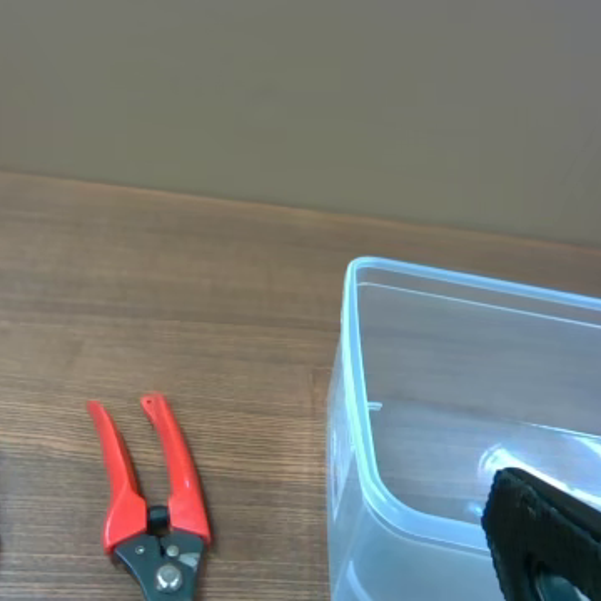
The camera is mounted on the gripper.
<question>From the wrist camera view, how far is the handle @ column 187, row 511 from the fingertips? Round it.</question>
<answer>18 centimeters</answer>
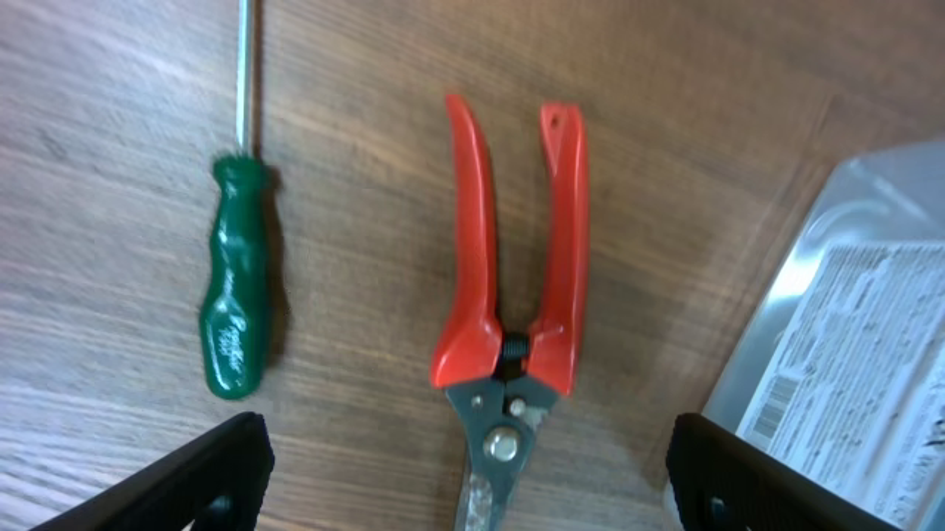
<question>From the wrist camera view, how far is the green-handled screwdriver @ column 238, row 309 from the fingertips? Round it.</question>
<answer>8 centimeters</answer>
